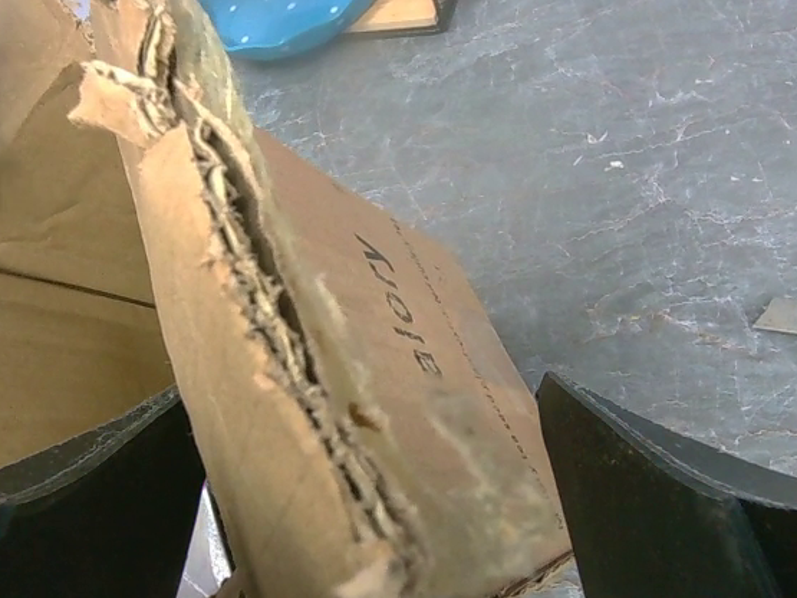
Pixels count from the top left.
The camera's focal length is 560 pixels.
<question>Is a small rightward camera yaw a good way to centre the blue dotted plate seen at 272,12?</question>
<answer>no</answer>
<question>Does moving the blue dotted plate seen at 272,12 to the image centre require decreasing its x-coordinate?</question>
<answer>no</answer>
